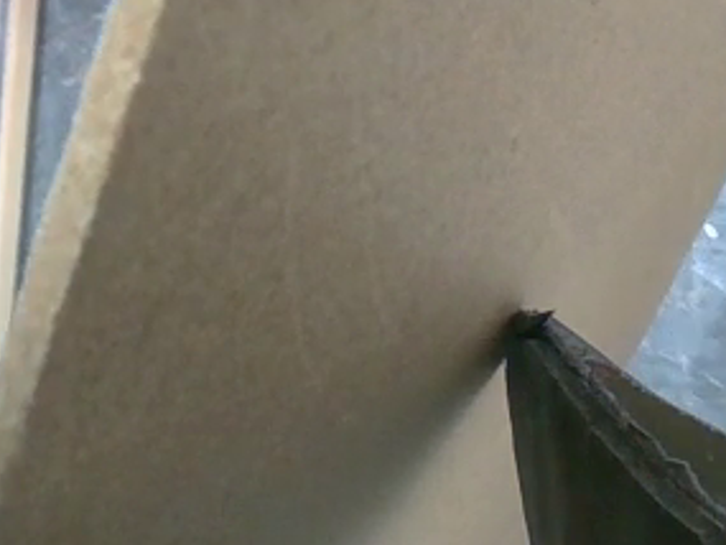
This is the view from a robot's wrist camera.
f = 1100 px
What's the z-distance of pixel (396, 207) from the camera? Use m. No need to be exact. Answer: 0.10 m
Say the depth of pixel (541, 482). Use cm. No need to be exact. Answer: 13 cm
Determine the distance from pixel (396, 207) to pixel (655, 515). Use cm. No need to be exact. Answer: 3 cm
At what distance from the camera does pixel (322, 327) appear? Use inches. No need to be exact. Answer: 4 in
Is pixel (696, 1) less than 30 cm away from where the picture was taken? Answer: yes
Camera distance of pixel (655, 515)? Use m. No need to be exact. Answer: 0.09 m
